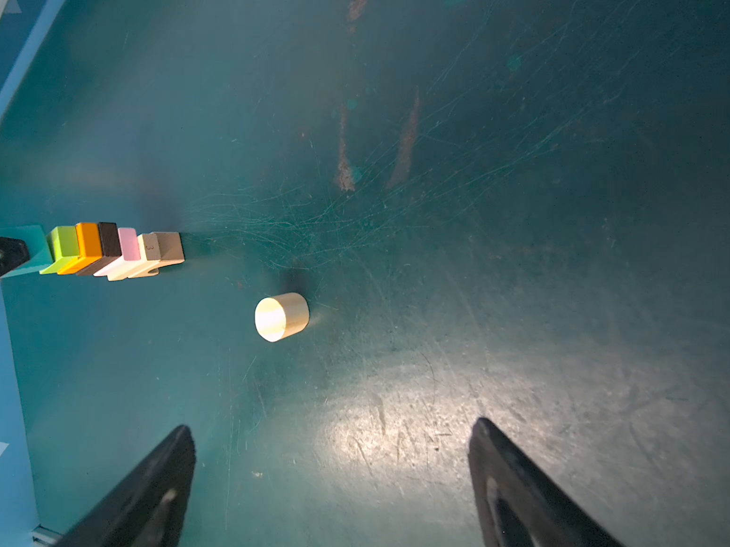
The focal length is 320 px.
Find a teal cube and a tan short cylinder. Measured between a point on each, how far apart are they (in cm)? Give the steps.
Teal cube: pixel (30, 233), depth ~ 23.9 cm
Tan short cylinder: pixel (281, 312), depth ~ 22.8 cm
Offset across the image ~ 19.9 cm
Depth offset = 23.9 - 22.8 = 1.1 cm
Total distance = sqrt(offset across the image**2 + depth offset**2) = sqrt(19.9**2 + 1.1**2) = 19.9 cm
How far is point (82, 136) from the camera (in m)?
0.43
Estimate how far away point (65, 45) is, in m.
0.44
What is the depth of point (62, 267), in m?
0.27
